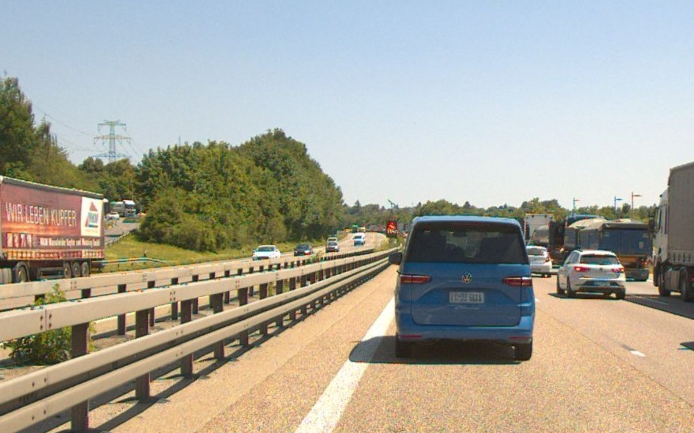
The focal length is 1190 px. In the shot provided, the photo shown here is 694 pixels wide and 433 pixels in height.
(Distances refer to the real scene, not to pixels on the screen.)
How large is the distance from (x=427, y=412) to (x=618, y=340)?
31.0 ft

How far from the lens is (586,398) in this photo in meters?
11.9

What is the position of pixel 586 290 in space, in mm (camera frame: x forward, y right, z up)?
(34935, 7152, -2092)

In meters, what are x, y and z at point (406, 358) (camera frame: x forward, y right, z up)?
(15.82, 0.80, -1.81)

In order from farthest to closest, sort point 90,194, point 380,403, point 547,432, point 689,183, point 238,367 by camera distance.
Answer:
point 90,194 > point 689,183 > point 238,367 > point 380,403 > point 547,432

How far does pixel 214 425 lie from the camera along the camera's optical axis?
990 centimetres

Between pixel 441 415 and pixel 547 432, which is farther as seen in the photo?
pixel 441 415

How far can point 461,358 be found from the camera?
52.7 feet

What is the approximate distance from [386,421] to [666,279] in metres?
29.4

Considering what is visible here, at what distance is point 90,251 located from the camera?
54.4m

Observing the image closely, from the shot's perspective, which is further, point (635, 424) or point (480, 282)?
point (480, 282)

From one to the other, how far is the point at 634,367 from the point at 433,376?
296 cm

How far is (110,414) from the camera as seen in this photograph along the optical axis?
35.0 feet

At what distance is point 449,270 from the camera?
15.1 metres

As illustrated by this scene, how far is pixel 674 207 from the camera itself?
120 ft

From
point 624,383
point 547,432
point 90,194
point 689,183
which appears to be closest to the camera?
point 547,432

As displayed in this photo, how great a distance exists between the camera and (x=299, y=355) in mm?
16222

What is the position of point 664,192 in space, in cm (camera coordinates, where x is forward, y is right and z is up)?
(3878, 1057, 78)

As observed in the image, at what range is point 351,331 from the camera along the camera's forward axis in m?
20.5

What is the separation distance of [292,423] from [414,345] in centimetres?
587

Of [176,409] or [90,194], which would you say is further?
[90,194]

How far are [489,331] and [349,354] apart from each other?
221 centimetres

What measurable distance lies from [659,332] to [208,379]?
10586 mm
